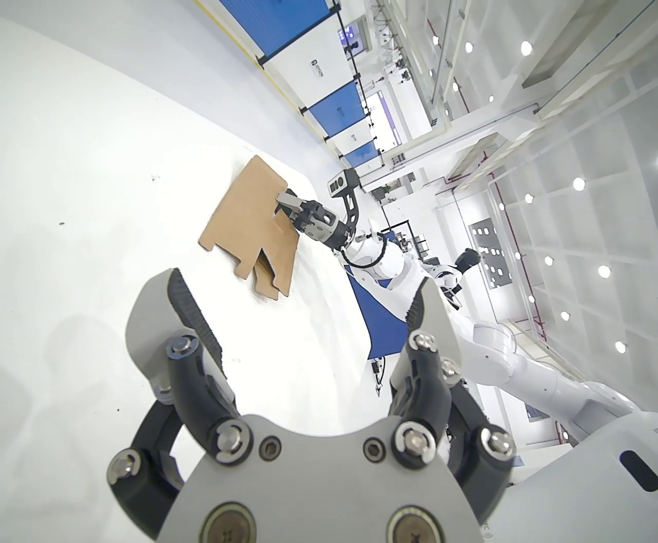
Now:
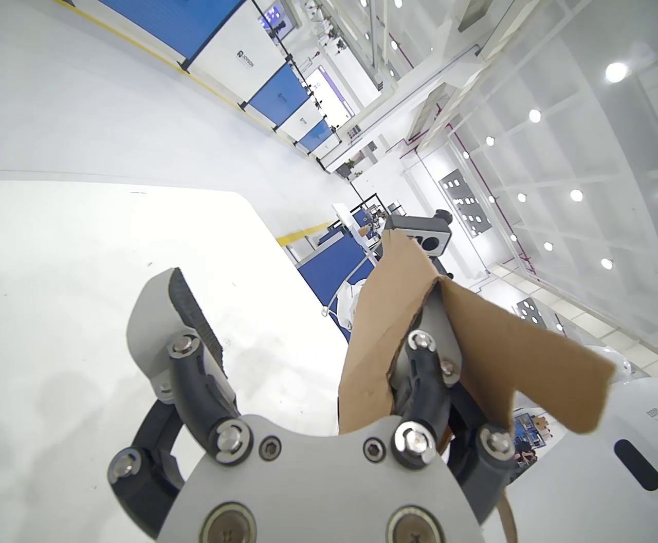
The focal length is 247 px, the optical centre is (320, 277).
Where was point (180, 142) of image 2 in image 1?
[243, 128]
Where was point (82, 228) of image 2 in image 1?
[209, 157]
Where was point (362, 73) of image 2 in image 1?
[418, 106]
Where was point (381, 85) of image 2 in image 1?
[434, 121]
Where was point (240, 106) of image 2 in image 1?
[301, 110]
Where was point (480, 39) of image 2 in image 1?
[541, 99]
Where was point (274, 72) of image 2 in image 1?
[340, 86]
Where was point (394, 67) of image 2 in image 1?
[450, 107]
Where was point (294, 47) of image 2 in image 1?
[360, 68]
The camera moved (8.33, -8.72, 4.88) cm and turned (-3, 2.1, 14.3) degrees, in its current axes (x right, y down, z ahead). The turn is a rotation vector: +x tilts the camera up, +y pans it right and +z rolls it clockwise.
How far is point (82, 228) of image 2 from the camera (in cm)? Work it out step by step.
Same point in image 1: (209, 157)
Lens distortion: too large to triangulate
Depth by eye ≈ 29.9 cm
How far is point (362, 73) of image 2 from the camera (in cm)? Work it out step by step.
Same point in image 1: (418, 106)
Lens distortion: too large to triangulate
Depth by eye ≈ 556.7 cm
